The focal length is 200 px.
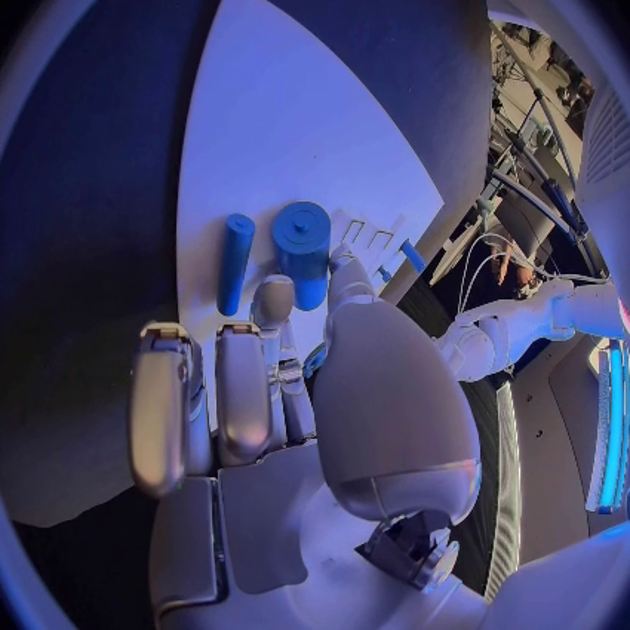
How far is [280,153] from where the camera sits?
85 mm

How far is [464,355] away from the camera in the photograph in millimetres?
300

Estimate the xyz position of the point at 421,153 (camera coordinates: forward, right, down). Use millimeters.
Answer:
(158, 105, -130)

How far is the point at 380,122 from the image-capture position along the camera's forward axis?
4.15 inches

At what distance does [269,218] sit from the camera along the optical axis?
0.109 m

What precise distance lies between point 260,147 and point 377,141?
8.6 centimetres

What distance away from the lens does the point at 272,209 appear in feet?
0.347

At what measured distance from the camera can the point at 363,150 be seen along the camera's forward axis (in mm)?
115

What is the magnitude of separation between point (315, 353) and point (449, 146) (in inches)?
13.07

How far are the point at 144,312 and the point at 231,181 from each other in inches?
2.96

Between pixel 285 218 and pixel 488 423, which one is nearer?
pixel 285 218

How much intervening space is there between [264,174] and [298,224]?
0.098 feet

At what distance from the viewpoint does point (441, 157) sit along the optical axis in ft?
0.614

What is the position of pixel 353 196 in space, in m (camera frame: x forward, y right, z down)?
(0.142, 0.029, -0.073)

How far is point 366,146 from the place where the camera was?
0.114 metres

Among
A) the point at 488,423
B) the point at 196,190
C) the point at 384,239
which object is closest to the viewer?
the point at 196,190

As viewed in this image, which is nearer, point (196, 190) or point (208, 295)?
point (196, 190)

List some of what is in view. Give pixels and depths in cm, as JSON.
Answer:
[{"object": "board", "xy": [282, 120], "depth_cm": 7.4}]
